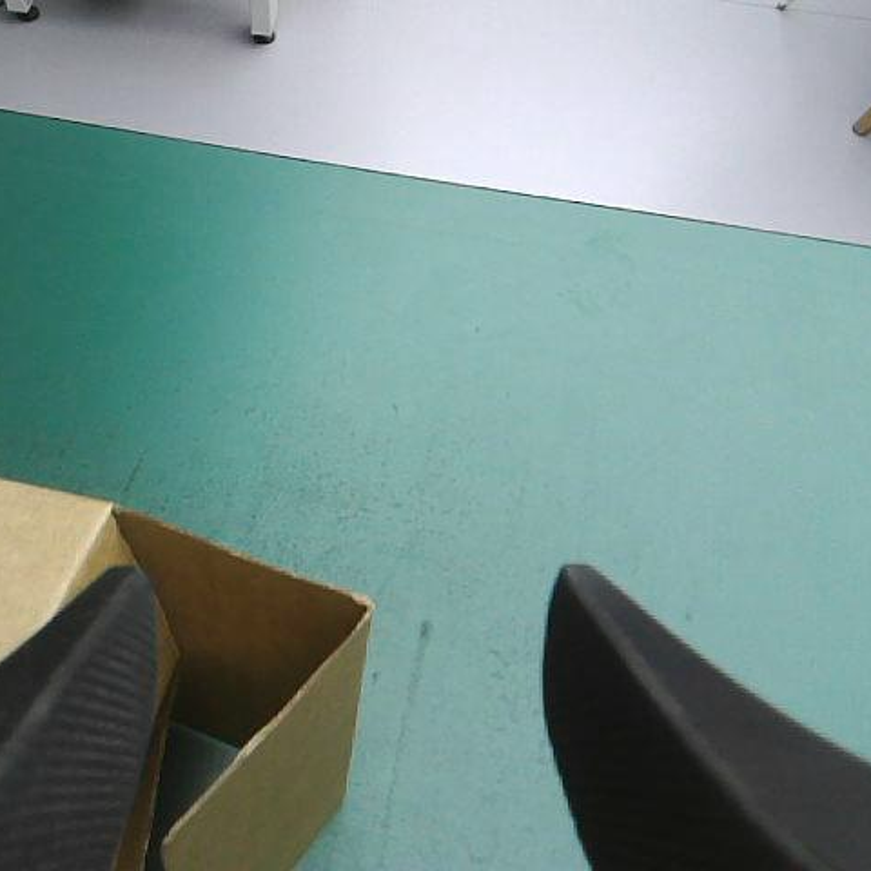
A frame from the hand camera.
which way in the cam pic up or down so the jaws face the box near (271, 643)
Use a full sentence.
From the wrist cam's viewpoint, getting the tool on the box near (271, 643) means going down.
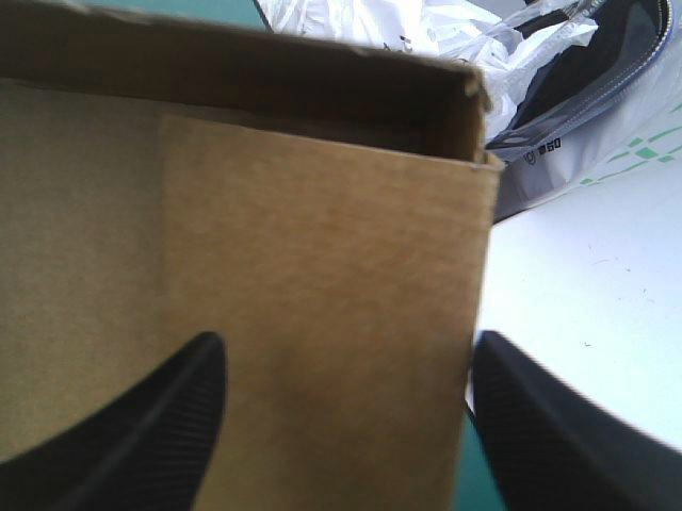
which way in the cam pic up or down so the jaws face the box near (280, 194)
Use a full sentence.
From the wrist cam's viewpoint, getting the tool on the box means going up.
